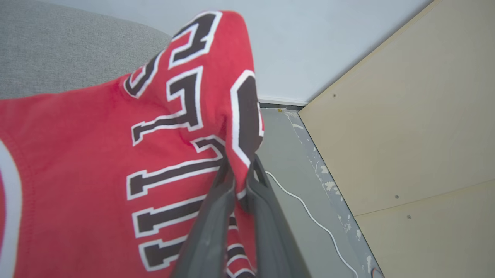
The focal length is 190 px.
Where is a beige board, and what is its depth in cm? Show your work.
Location: (399, 122)
Edges: (391, 37), (433, 196)
Size in the image = sqrt((433 - 391)**2 + (196 - 37)**2) = 164 px
True size ~ 56.2 cm
Depth = focal length * true size / size in the image = 190 * 56.2 / 164 = 65.1 cm
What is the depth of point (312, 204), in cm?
76.2
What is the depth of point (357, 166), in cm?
80.6
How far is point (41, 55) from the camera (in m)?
0.170
